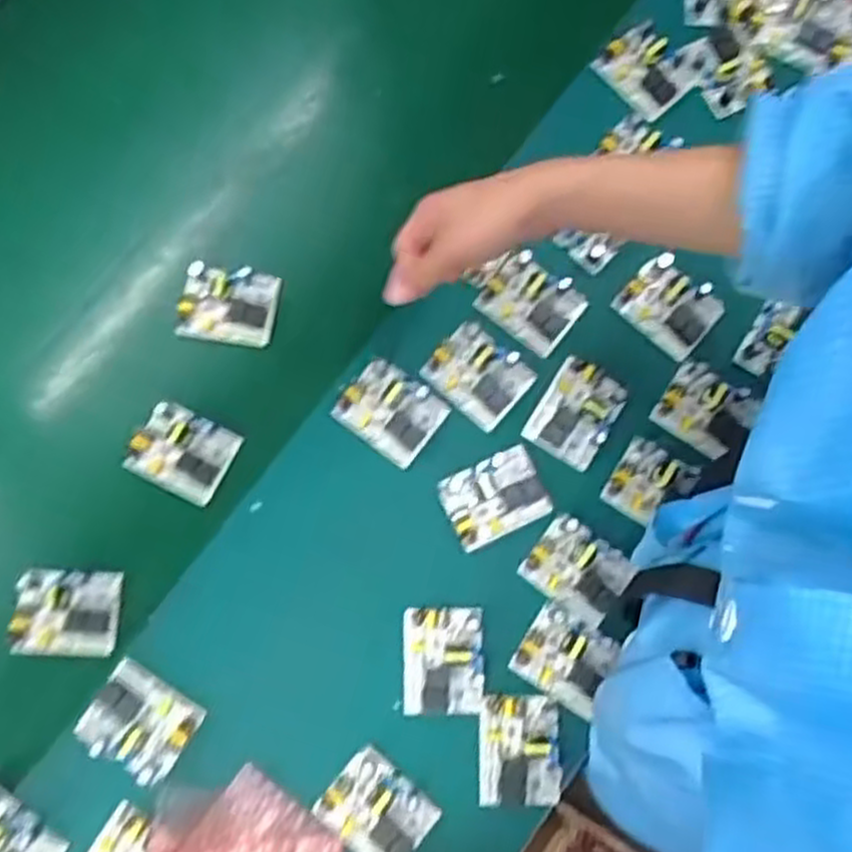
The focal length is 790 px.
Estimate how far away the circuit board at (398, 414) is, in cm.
67.5
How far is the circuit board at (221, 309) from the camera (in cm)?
71.1
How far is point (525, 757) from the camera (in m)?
0.615
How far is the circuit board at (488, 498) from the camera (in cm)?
66.1
